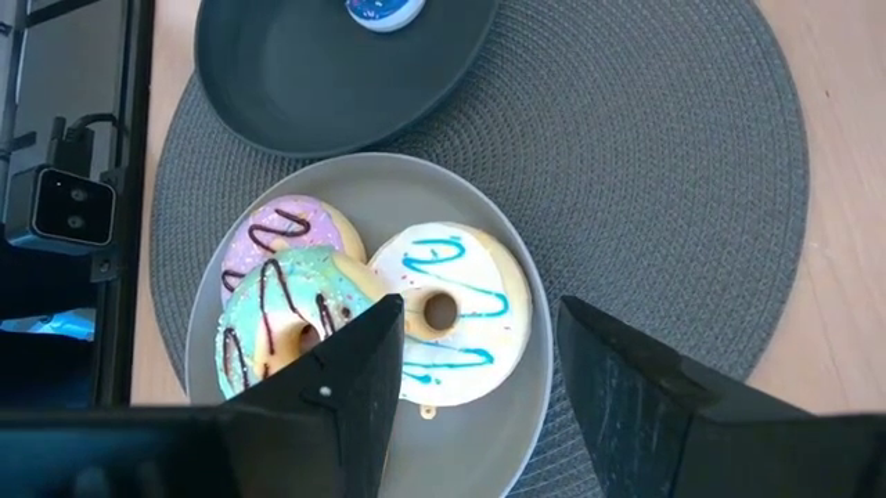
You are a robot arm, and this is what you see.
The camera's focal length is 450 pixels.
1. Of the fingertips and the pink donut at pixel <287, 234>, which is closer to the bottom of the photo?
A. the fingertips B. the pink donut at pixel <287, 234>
A
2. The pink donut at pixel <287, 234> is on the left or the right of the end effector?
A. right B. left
B
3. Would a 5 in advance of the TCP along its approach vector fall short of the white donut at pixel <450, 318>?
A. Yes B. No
B
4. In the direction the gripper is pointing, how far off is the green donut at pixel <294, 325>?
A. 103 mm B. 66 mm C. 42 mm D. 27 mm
B
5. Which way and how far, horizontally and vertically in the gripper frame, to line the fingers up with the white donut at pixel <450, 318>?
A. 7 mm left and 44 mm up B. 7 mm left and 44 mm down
B
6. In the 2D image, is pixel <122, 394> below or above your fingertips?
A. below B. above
A
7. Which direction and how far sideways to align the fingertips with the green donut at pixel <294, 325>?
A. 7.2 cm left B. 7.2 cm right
A
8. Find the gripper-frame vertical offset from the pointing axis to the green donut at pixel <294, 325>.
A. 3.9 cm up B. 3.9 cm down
B
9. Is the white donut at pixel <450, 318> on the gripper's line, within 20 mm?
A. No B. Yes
A
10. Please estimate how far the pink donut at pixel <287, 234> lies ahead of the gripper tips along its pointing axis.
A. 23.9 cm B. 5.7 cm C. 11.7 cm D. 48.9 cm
C
